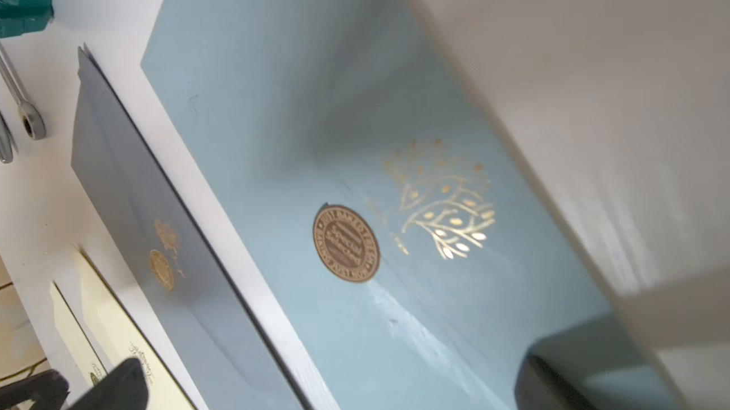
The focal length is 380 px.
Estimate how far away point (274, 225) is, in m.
0.150
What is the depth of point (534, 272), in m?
0.093
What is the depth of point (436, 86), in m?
0.095
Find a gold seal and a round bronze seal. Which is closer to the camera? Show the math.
Gold seal: pixel (161, 267), depth ≈ 23.2 cm
Round bronze seal: pixel (345, 241), depth ≈ 12.9 cm
Depths: 12.9 < 23.2
Answer: round bronze seal
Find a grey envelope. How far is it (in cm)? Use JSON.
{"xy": [229, 360], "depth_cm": 21.0}
